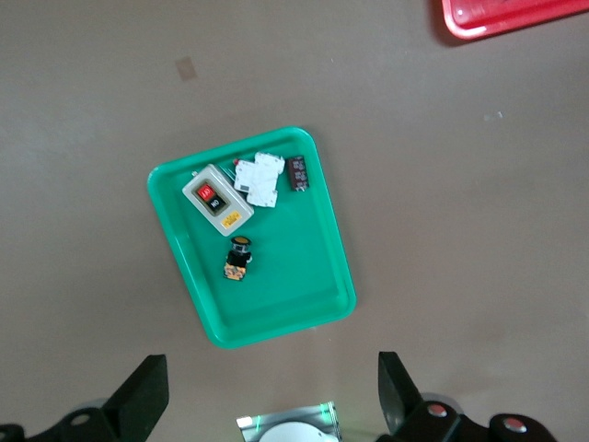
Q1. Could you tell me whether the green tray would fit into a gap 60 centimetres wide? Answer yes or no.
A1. Yes.

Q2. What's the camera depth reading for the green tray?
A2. About 63.1 centimetres.

